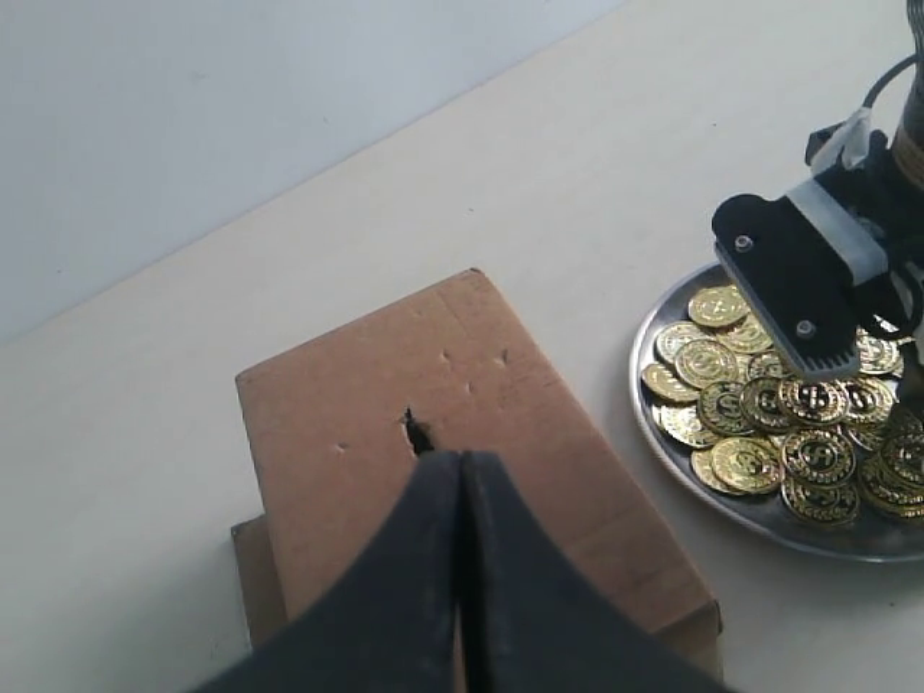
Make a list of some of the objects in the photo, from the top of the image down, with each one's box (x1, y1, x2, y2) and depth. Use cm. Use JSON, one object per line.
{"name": "round metal tray", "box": [629, 264, 924, 562], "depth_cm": 32.3}
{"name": "brown cardboard box", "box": [235, 270, 720, 674], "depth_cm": 29.9}
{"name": "gold coin", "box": [687, 286, 749, 328], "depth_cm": 42.7}
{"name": "gold coin", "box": [715, 313, 772, 355], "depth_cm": 41.1}
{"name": "gold coin", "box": [654, 321, 709, 365], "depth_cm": 41.8}
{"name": "gold coin", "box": [856, 332, 901, 375], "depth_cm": 38.7}
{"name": "gold coin", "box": [674, 339, 738, 390], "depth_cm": 40.4}
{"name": "gold coin", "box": [746, 351, 791, 380], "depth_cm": 39.6}
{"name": "gold coin", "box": [641, 364, 699, 404], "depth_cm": 39.9}
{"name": "gold coin", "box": [741, 377, 793, 435], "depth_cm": 38.0}
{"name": "gold coin", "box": [842, 377, 895, 427], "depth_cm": 37.1}
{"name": "gold coin", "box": [778, 378, 847, 426], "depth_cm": 37.5}
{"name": "gold coin", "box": [697, 381, 754, 436], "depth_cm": 38.4}
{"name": "gold coin", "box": [658, 406, 720, 449], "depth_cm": 38.0}
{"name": "gold coin", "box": [845, 426, 884, 452], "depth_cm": 35.6}
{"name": "gold coin", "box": [781, 430, 856, 487], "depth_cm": 35.5}
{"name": "gold coin", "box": [879, 433, 924, 488], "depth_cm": 34.6}
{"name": "gold coin", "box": [712, 437, 783, 494], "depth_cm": 35.8}
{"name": "gold coin", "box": [690, 450, 744, 495], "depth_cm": 36.4}
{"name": "gold coin", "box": [781, 476, 860, 527], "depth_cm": 33.8}

